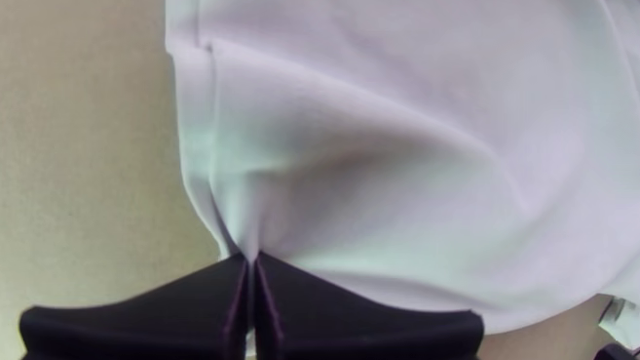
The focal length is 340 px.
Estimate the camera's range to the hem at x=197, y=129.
4.0 inches
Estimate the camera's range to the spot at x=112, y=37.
3.5 inches
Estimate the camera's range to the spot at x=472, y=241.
5.5 inches
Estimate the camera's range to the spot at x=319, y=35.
4.3 inches
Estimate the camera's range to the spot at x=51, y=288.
3.8 inches
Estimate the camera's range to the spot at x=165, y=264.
4.2 inches
